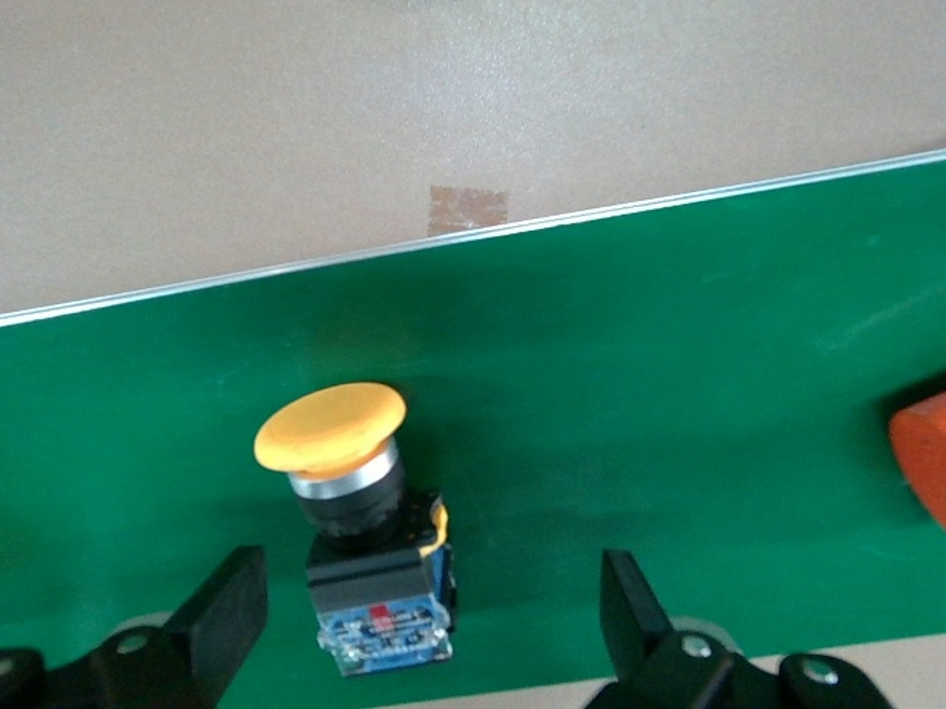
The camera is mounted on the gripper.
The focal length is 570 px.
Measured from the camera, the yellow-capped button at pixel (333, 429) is 14.3 cm away.
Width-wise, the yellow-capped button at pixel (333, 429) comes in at 3.8 cm.
